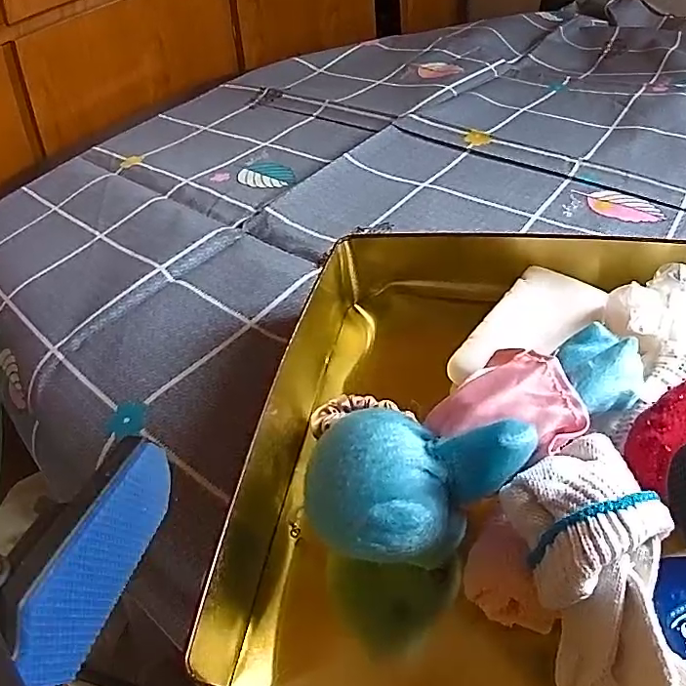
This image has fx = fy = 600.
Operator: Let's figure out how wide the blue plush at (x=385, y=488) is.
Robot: 0.067 m.
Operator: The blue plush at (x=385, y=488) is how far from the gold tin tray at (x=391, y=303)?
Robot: 0.199 m.
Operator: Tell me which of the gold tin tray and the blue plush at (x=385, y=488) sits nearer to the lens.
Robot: The blue plush.
